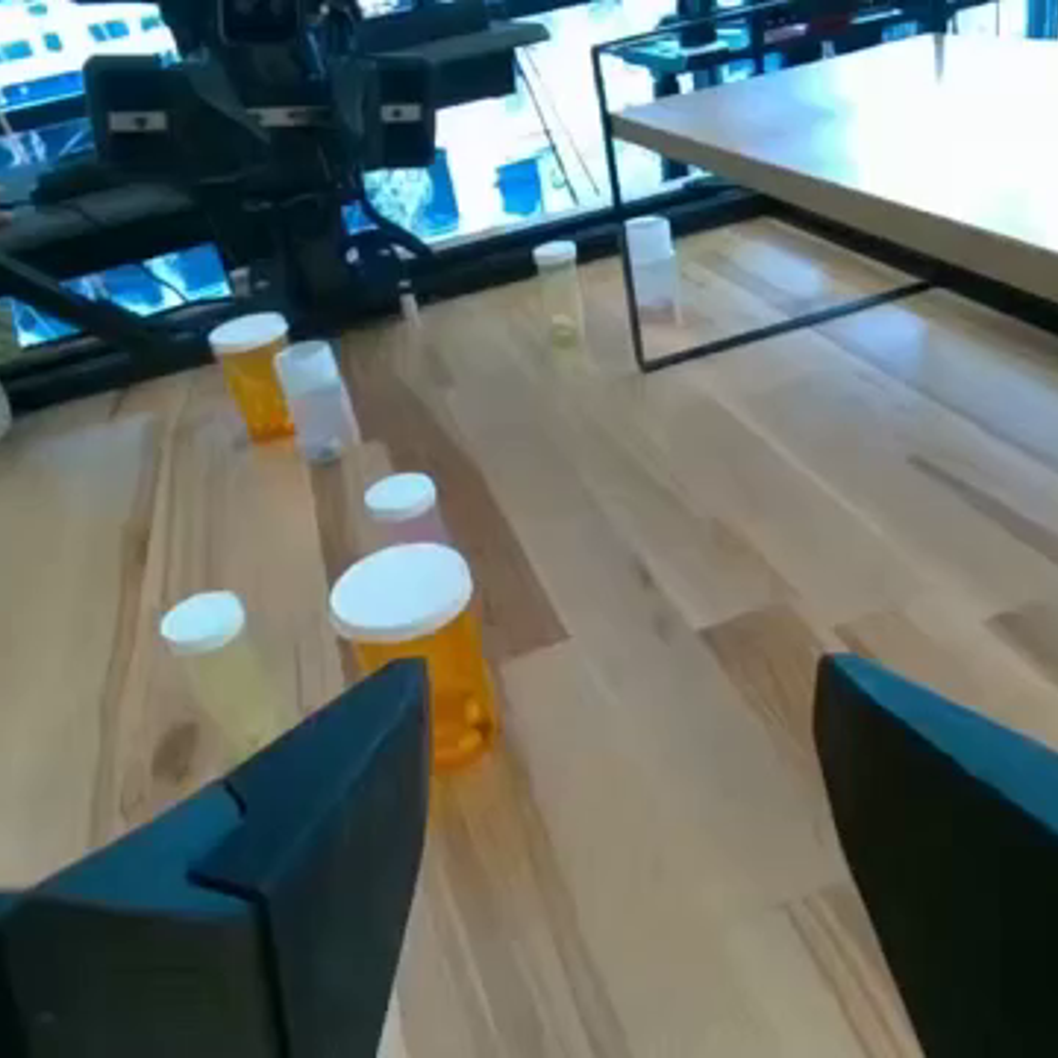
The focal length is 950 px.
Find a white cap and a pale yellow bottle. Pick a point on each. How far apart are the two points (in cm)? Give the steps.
White cap: pixel (401, 592), depth ≈ 29.6 cm
Pale yellow bottle: pixel (207, 621), depth ≈ 31.1 cm
Difference across the image ≈ 6.7 cm
Depth difference = 31.1 - 29.6 = 1.5 cm
Distance = √(difference across the image² + depth difference²) = √(6.7² + 1.5²) = 6.9 cm
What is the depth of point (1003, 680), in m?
0.31
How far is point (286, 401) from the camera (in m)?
0.53
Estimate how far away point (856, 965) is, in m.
0.24
